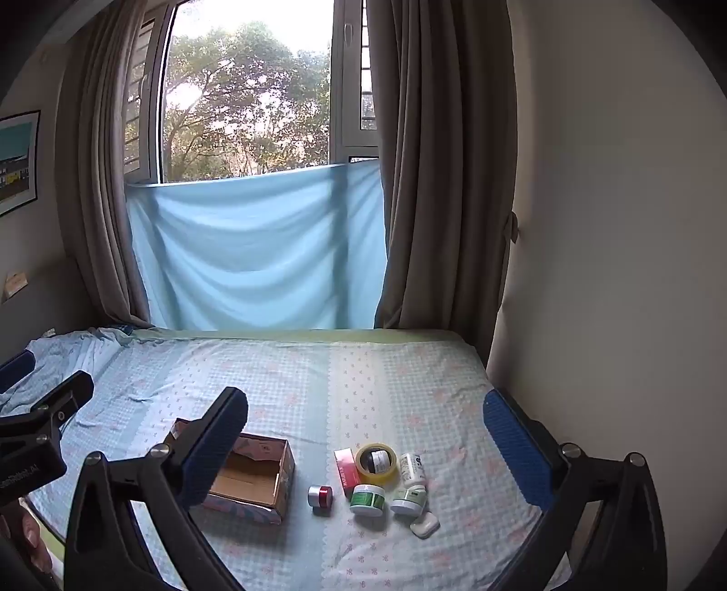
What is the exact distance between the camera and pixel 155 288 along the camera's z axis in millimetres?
1178

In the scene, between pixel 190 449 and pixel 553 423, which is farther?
pixel 553 423

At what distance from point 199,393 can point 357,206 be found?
0.90 m

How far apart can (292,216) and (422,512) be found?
1.09 m

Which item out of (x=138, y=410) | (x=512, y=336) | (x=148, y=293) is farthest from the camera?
(x=148, y=293)

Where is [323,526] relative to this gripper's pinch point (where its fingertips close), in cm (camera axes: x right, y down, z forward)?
(-8.7, 40.8, 31.5)

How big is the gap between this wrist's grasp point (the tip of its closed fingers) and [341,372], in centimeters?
75.5

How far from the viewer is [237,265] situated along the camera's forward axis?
1144 mm

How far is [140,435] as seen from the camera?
562mm

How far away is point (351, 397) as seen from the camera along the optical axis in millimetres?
776

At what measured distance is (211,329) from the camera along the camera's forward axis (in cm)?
128.9

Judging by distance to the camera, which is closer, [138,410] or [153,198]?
[138,410]

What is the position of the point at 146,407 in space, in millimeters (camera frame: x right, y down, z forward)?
(-711, 312, 659)

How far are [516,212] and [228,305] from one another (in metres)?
1.30

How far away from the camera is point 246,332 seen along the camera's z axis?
3.424 feet

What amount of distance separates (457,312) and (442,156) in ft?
1.98

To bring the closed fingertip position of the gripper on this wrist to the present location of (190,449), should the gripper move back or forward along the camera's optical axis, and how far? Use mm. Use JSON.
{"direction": "back", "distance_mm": 60}

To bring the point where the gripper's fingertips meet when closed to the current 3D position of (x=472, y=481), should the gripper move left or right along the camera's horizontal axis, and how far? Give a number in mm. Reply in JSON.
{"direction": "right", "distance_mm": 245}

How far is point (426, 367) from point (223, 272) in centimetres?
95.7

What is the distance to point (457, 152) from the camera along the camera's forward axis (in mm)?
766

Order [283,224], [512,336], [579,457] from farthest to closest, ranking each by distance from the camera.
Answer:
[283,224]
[512,336]
[579,457]

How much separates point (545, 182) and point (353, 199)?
0.72 metres

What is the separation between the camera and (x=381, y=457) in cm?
55.7

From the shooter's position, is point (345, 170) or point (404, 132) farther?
point (345, 170)

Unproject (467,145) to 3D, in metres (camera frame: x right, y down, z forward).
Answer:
(0.344, -0.555, 0.770)

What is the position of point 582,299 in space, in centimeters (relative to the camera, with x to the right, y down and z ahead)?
(57.4, -2.9, 56.9)

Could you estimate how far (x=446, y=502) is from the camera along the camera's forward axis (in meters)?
0.48
